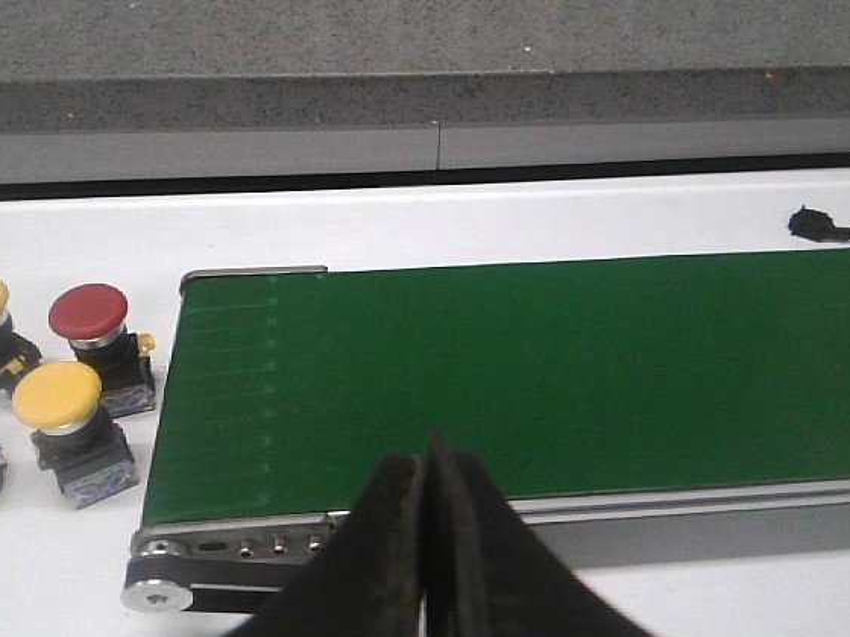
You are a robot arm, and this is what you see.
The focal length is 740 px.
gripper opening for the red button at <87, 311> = 4 centimeters
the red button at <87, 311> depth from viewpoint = 38 centimeters
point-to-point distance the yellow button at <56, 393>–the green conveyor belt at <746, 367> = 33 centimeters
